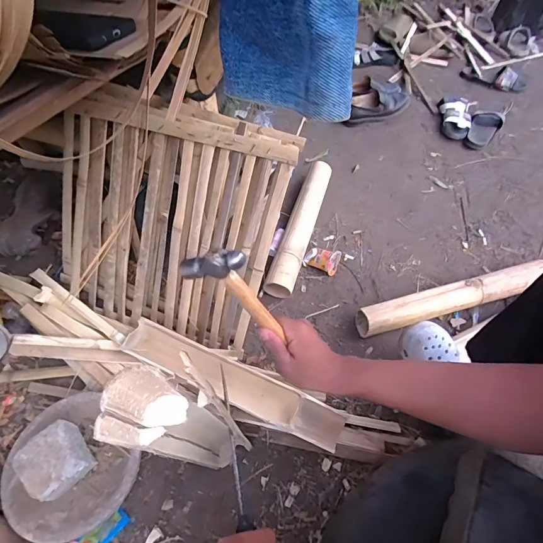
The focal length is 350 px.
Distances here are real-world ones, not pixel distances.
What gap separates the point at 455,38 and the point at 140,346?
1.918 m

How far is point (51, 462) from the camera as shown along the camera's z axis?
62.9 centimetres

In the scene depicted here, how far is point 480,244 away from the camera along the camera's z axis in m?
1.051

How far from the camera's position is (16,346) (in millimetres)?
806

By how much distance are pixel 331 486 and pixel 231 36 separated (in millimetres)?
762

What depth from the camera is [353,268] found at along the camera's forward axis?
1012 mm

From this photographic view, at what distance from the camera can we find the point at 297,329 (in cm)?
45.6

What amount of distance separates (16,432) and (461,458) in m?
0.867

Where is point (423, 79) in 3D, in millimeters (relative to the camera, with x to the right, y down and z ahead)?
(626, -789, 1454)

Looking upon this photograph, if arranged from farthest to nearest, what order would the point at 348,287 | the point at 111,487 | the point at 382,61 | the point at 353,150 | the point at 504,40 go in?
the point at 504,40 → the point at 382,61 → the point at 353,150 → the point at 348,287 → the point at 111,487

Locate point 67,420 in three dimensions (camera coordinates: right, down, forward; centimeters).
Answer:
(-41.7, 30.4, 72.1)

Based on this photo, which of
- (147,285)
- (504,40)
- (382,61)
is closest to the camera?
(147,285)

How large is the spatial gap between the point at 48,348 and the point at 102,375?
0.146m

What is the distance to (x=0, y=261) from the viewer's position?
40.00 inches

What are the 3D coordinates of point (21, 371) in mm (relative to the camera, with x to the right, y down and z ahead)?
(-588, 235, 832)

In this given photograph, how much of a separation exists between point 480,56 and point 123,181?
1.709 m

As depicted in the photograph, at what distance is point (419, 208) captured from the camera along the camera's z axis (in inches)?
45.10

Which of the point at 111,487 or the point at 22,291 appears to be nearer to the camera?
the point at 111,487

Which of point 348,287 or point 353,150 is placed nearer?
point 348,287

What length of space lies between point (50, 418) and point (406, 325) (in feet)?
2.659

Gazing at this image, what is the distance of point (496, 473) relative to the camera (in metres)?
0.466

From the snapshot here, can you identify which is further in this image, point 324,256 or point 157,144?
point 324,256

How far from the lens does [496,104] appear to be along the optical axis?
139.1 centimetres
